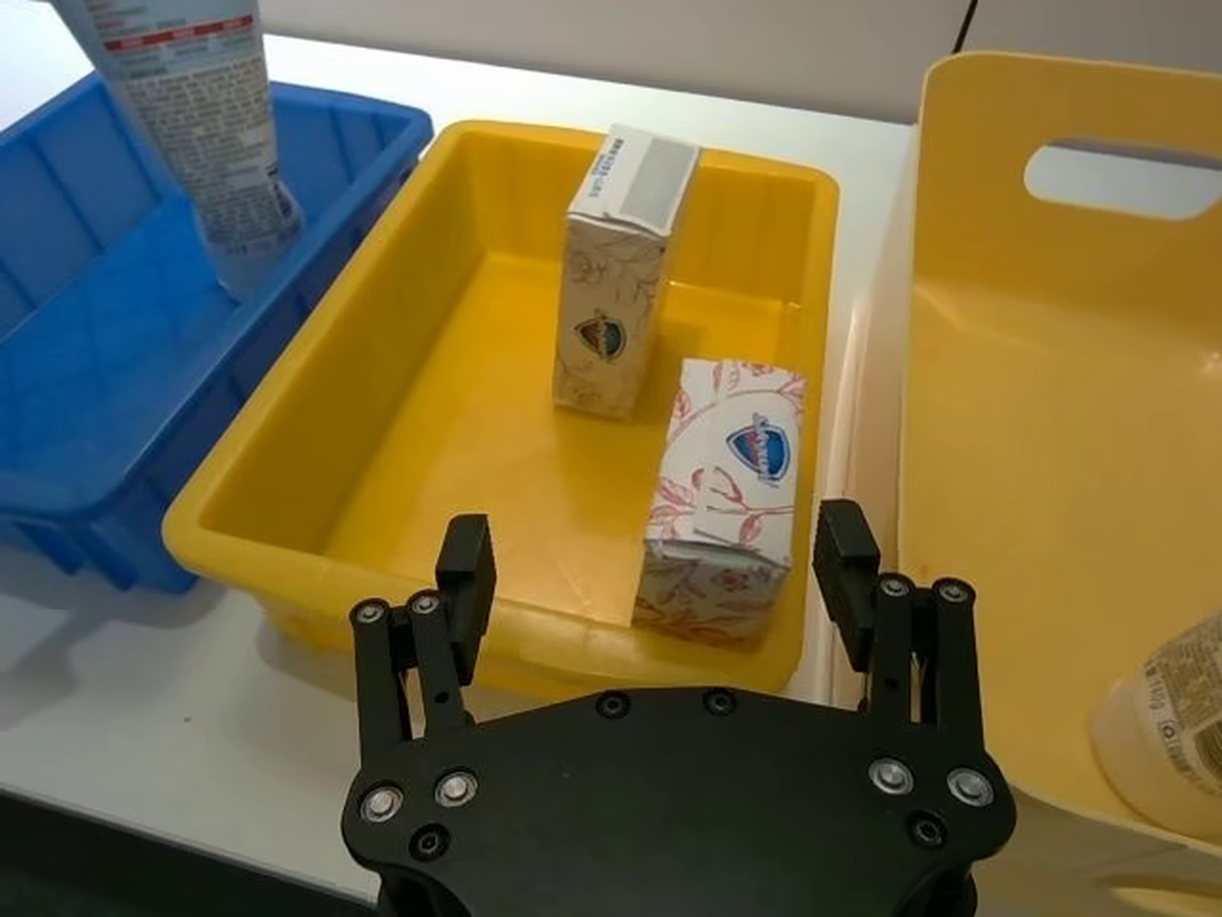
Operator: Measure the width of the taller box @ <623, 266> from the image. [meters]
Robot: 0.034 m
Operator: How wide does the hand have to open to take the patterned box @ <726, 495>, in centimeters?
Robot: 3.2 cm
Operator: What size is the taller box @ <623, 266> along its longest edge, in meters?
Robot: 0.108 m
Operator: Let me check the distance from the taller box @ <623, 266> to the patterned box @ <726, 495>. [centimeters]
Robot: 10.7 cm
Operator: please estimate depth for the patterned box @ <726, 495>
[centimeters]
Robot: 16.9 cm
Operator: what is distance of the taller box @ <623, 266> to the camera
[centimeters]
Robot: 24.6 cm
